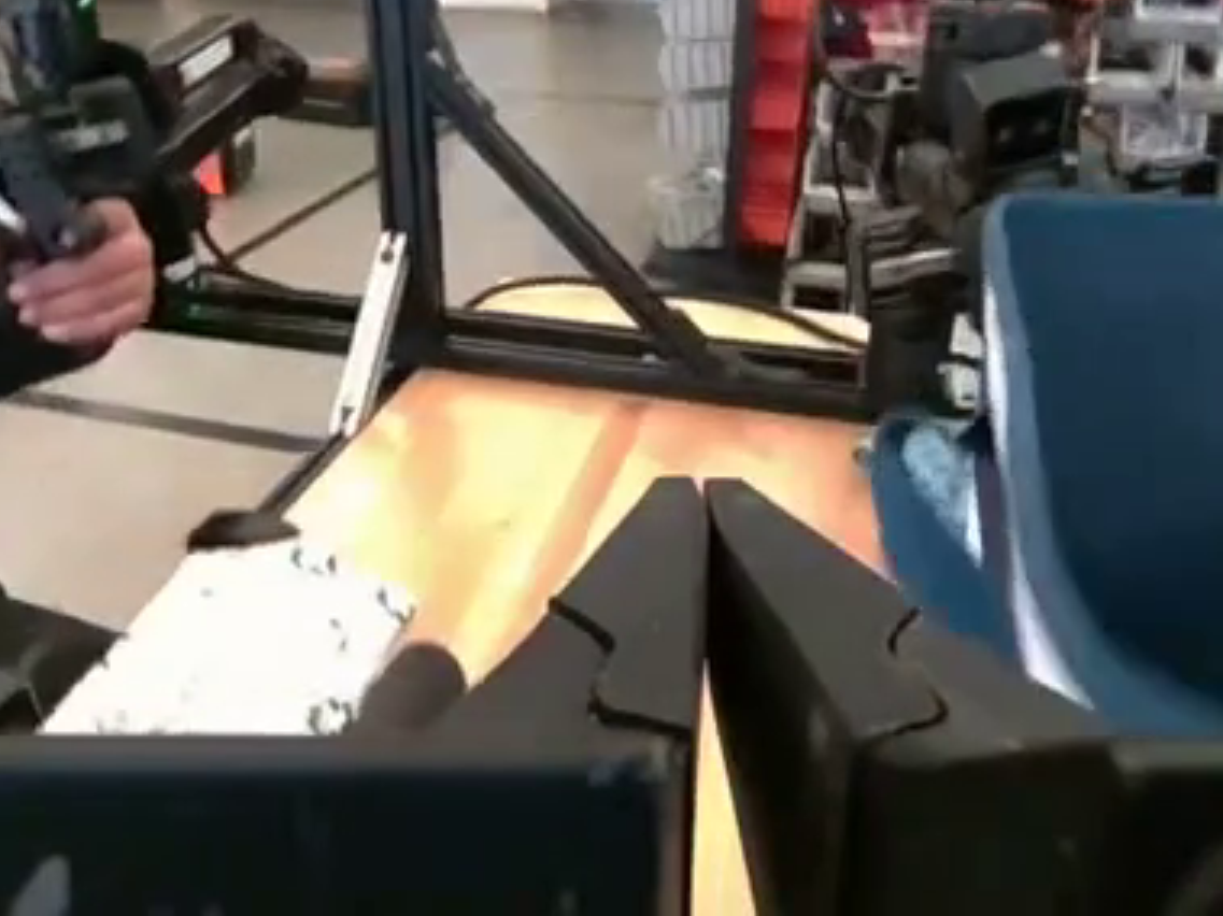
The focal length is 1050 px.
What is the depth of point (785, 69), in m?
2.597
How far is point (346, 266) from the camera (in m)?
3.156
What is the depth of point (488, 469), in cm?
68.1
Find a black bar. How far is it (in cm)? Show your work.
Pixel: (676, 337)
Endpoints: (425, 68), (711, 375)
Size in pixels = √((711 - 425)² + (375 - 68)²) = 420 px
Real size ≈ 29.4 cm
Distance from the camera = focal length · real size / size in pixels = 1050 · 29.4 / 420 = 73.5 cm
